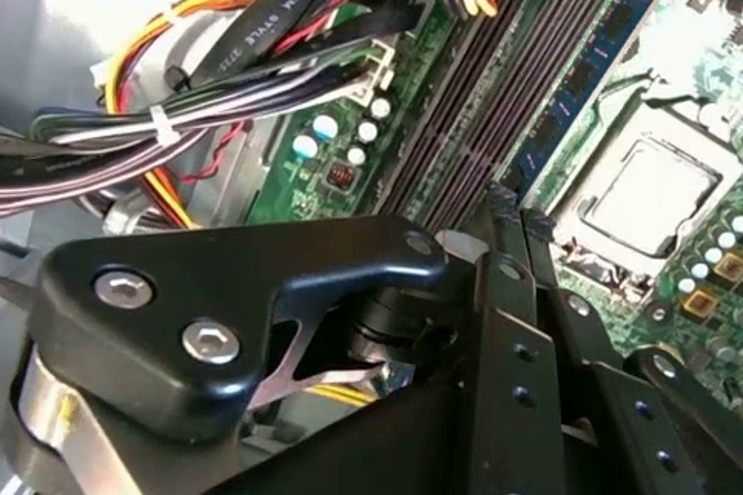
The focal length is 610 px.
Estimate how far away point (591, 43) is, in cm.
18.1
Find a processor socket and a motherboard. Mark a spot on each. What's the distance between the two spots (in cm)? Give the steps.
Processor socket: pixel (658, 175), depth ≈ 20.5 cm
Motherboard: pixel (720, 107), depth ≈ 19.8 cm
Gap in the image plane ≈ 2.8 cm
Depth gap = 20.5 − 19.8 = 0.7 cm
Straight-line distance = √(gap in the image plane² + depth gap²) = √(2.8² + 0.7²) = 2.9 cm
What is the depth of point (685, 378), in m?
0.12
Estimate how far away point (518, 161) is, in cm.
19.3
